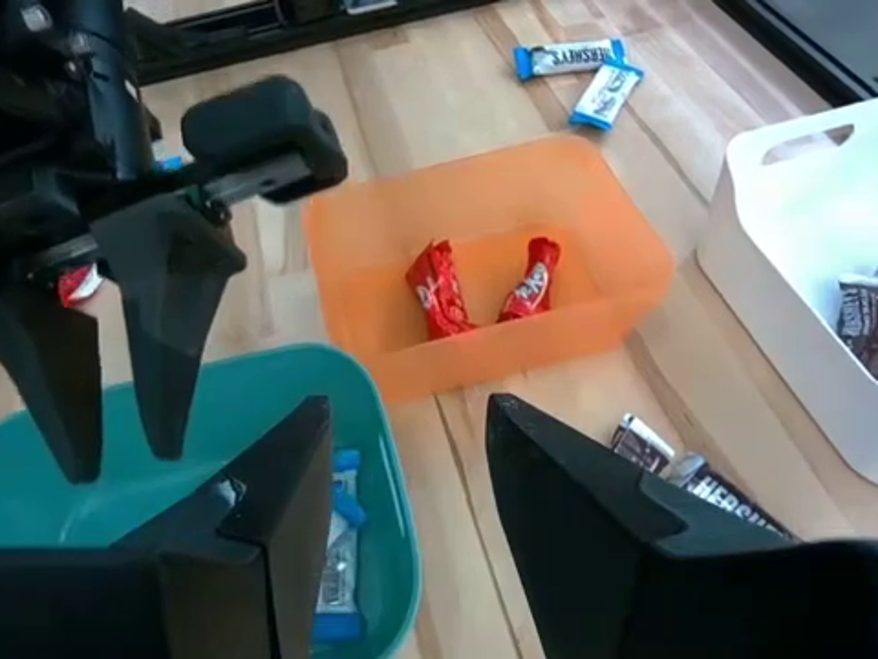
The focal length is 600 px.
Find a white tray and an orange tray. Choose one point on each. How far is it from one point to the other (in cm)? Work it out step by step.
White tray: at (829, 213), depth ~ 38.7 cm
Orange tray: at (491, 200), depth ~ 39.5 cm
Difference in the image plane ~ 22.3 cm
Depth difference = 39.5 - 38.7 = 0.8 cm
Distance = sqrt(difference in the image plane**2 + depth difference**2) = sqrt(22.3**2 + 0.8**2) = 22.3 cm
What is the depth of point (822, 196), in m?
0.384
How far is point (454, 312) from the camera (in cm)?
36.8
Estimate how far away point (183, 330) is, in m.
0.200
